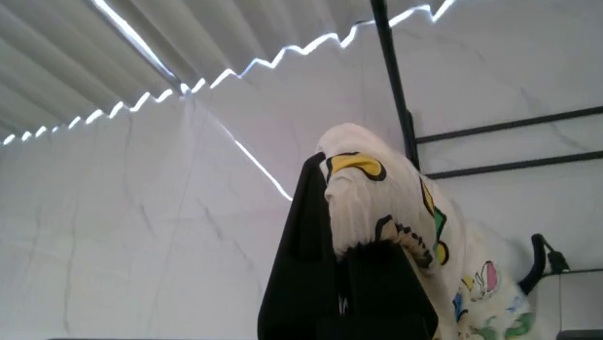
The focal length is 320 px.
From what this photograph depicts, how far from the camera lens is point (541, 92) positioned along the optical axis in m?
1.003

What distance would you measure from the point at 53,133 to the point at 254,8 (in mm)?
1646

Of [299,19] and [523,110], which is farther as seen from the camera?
[299,19]

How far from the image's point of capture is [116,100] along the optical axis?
6.216ft

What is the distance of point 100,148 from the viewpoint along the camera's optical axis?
179.0 centimetres

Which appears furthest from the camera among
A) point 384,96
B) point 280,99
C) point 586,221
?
point 280,99

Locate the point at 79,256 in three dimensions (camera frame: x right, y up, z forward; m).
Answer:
(-1.000, -0.390, 1.406)

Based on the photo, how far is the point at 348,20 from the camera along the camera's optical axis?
1432mm

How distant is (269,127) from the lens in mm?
1377

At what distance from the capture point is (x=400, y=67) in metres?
1.269

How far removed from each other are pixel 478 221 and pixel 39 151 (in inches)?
98.08

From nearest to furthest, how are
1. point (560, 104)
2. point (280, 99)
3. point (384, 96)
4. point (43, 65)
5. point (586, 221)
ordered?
point (586, 221) < point (560, 104) < point (384, 96) < point (280, 99) < point (43, 65)

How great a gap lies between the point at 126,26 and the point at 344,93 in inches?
40.73

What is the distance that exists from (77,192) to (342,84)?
1.489 meters

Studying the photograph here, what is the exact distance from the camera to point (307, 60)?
150.0 centimetres

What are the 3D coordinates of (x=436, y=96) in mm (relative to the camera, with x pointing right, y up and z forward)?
(487, 264, 1139)

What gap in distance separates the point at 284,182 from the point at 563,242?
2.758 ft

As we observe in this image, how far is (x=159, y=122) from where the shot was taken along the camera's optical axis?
1709 mm

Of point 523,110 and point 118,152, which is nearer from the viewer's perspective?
point 523,110

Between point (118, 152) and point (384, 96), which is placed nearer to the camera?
point (384, 96)

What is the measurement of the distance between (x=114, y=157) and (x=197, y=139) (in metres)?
0.552

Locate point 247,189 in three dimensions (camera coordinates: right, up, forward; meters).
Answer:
(-0.212, -0.077, 1.247)

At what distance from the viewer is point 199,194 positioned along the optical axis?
1326mm
